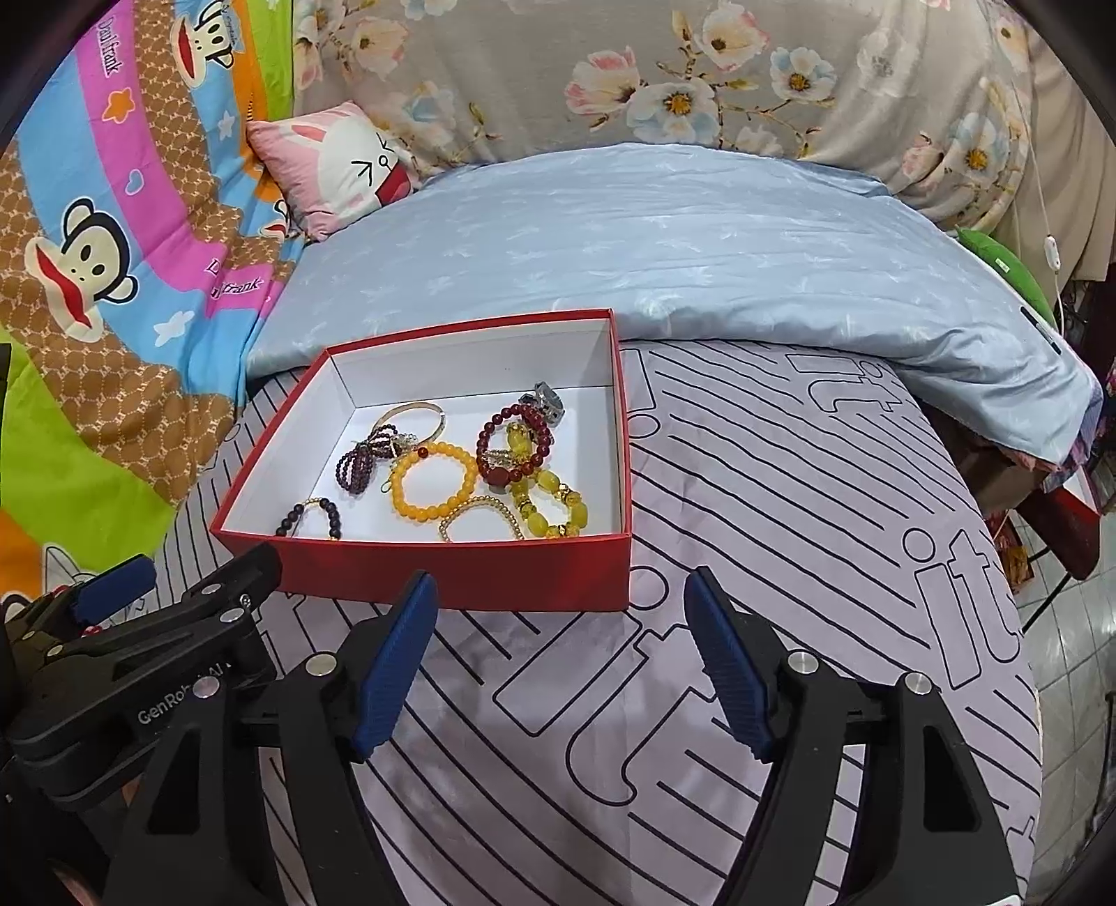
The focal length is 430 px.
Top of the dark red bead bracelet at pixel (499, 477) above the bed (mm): 19
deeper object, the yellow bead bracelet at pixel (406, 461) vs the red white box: yellow bead bracelet
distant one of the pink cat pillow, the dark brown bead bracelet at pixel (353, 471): pink cat pillow
